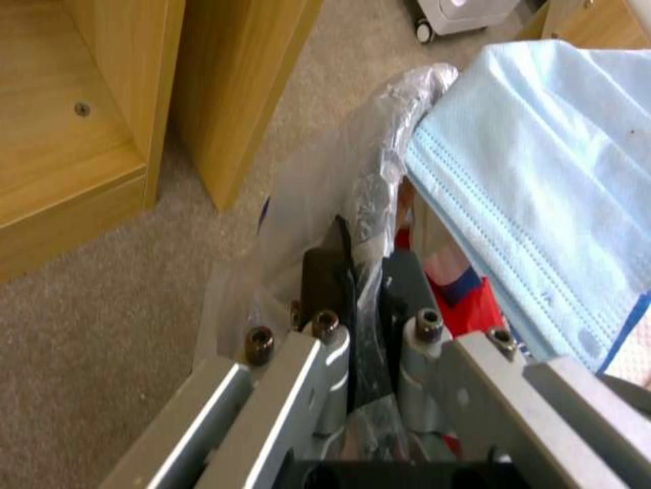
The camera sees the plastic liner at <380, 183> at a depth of 0.117 metres.
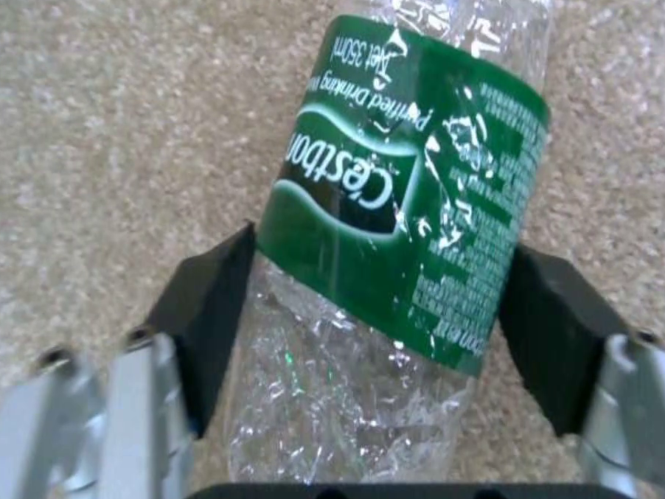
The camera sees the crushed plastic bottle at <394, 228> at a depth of 0.095 metres.
